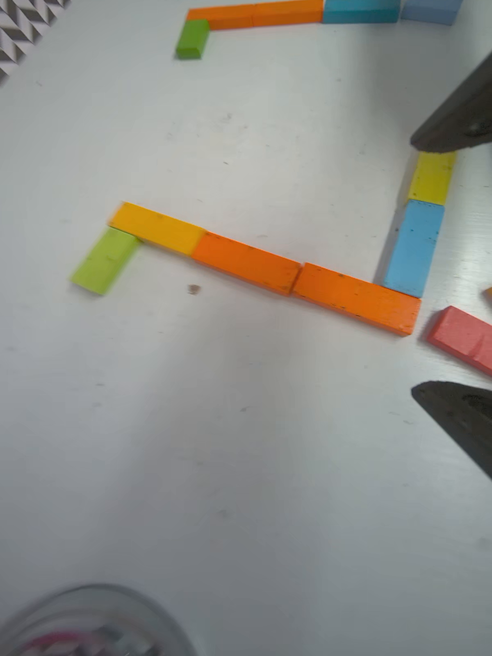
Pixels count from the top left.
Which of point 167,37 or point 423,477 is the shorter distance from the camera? point 423,477
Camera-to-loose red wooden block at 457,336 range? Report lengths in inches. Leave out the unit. 7.7
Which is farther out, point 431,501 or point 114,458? point 114,458
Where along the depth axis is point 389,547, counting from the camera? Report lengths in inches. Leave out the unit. 7.7
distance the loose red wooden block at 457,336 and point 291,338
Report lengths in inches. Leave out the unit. 4.4
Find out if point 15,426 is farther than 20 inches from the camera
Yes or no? No
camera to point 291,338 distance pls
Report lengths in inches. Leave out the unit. 9.0
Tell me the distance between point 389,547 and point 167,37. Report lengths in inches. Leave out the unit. 24.0
